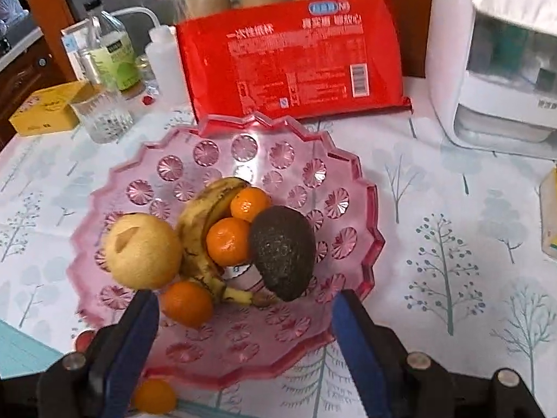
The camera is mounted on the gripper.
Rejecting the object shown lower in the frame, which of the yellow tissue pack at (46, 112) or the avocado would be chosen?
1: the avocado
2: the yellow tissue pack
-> 2
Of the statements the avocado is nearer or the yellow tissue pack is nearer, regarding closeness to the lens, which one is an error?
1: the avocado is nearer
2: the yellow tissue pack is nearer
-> 2
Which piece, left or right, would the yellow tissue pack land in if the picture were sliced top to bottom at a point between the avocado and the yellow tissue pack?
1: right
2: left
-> 2
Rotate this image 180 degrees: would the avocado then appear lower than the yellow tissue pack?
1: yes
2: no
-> 2
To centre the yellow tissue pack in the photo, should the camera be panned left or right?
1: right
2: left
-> 2
